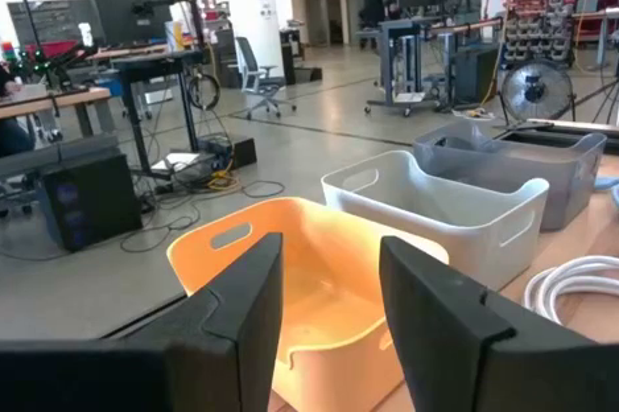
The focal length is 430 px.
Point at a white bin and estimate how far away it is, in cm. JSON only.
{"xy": [490, 225], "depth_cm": 34.0}
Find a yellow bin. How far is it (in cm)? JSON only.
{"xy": [337, 366], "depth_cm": 24.9}
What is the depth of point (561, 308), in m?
0.333
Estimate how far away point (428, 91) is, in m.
4.325
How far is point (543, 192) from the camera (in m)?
0.377
